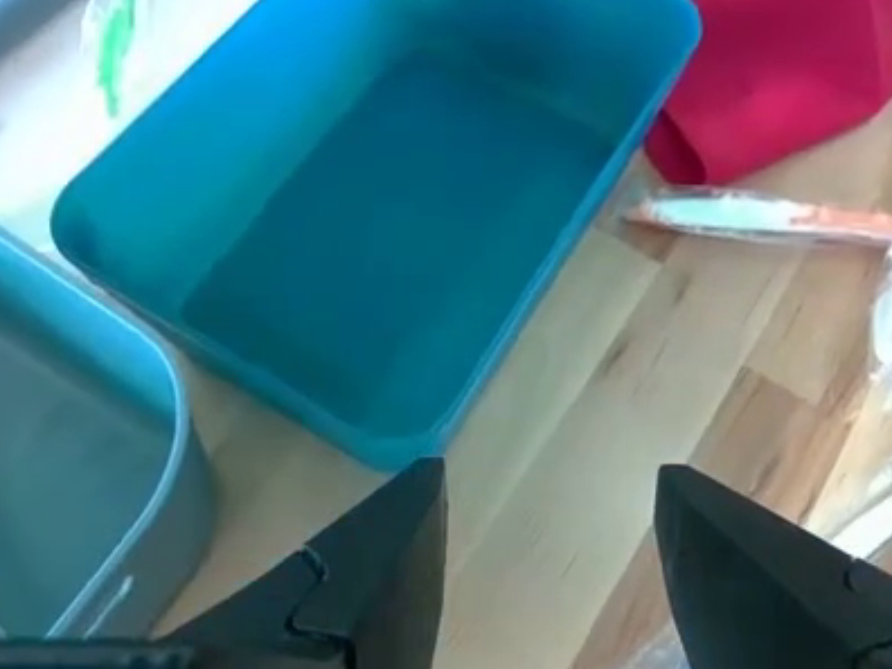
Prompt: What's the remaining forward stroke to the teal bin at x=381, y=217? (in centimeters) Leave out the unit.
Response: 18.8

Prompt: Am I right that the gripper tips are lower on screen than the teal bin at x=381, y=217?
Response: yes

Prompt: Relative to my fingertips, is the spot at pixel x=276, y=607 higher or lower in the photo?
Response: lower

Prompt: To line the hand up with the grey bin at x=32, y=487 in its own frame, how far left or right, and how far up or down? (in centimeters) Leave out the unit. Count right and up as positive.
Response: [-15.5, -5.5]

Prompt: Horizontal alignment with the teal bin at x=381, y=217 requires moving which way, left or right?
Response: left

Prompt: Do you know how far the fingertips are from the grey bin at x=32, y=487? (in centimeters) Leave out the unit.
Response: 19.6

